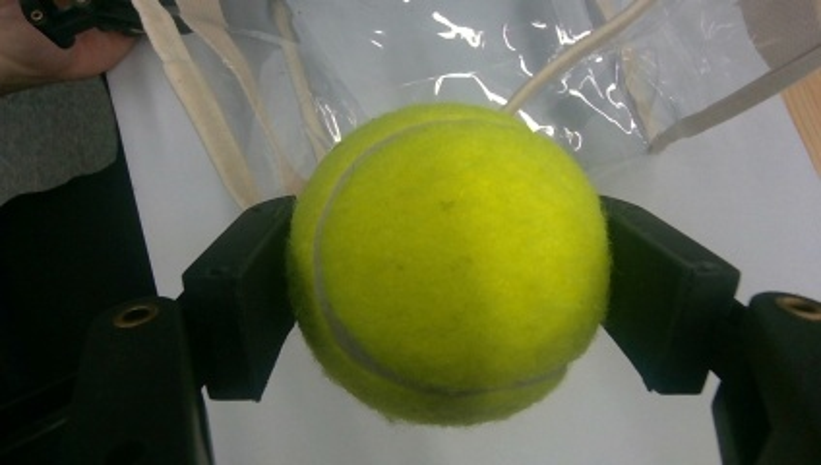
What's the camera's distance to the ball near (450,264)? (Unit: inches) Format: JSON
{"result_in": 2.9}
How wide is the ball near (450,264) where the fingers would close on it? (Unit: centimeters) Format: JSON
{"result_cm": 6.6}
